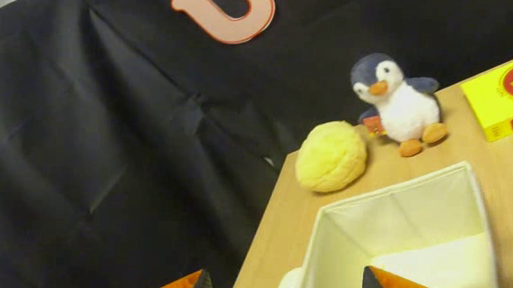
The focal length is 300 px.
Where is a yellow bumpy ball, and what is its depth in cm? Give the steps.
Position in the image: (331, 156)
Endpoints: (297, 156), (365, 156)
Size in pixels = 365 - 297 = 68 px
Actual size: about 14.2 cm
Distance = focal length * actual size / size in pixels = 300 * 14.2 / 68 = 62.6 cm
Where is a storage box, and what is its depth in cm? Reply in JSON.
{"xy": [407, 228], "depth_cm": 34.2}
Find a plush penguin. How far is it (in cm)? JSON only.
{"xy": [400, 95], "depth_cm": 51.6}
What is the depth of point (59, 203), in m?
0.623
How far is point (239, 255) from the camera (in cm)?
108.3
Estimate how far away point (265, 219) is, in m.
0.694
